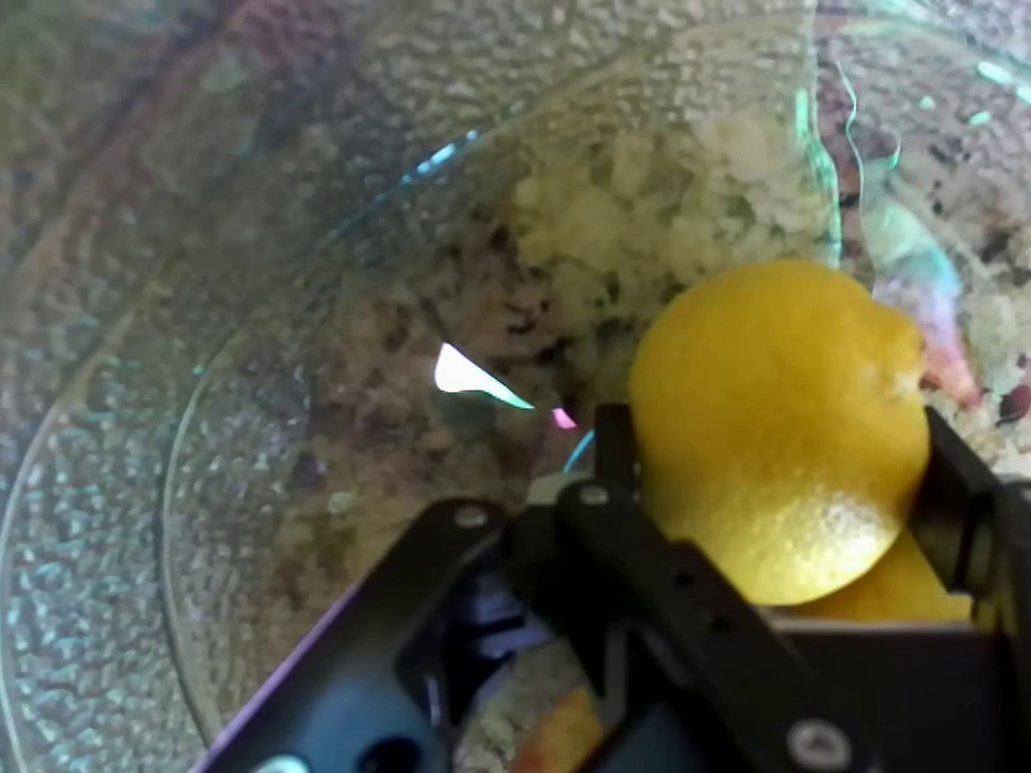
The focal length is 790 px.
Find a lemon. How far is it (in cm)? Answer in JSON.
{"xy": [779, 366], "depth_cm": 13.9}
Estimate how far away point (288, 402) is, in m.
0.182
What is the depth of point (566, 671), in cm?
20.6
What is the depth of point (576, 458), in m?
0.194
